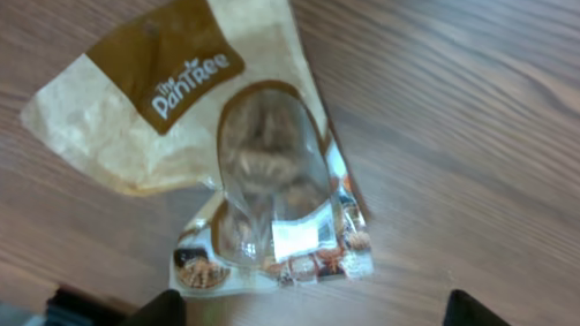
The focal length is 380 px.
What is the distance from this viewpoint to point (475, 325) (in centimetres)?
6.9

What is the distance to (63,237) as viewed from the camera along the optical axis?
1.214ft

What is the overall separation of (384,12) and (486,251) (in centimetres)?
19.3

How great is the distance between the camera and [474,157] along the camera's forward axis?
25.3 cm

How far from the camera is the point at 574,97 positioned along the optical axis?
224 mm

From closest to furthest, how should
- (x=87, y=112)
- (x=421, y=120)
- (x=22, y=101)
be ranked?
(x=87, y=112)
(x=421, y=120)
(x=22, y=101)

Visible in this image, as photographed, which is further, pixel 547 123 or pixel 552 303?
pixel 552 303

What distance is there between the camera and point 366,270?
310mm

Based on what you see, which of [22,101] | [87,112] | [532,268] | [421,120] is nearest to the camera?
[87,112]

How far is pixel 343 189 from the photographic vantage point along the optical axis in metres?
0.28

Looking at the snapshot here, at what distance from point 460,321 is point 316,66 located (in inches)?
8.05

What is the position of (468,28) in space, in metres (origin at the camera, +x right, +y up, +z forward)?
(0.108, 0.081, 0.223)

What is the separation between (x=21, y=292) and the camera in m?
0.42

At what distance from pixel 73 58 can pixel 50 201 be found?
0.14 m

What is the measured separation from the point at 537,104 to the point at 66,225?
15.93 inches

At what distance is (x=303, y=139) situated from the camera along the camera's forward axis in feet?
0.84

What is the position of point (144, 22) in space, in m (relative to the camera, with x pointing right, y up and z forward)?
(-0.082, 0.079, 0.219)

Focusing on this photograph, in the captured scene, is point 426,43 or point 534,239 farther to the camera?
point 534,239

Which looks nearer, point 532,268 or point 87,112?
point 87,112

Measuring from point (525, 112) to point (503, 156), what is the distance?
0.03m

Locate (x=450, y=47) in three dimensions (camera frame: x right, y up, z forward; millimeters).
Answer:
(99, 71, 229)

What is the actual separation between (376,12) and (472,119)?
9.4 centimetres

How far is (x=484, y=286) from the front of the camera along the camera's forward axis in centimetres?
29.1
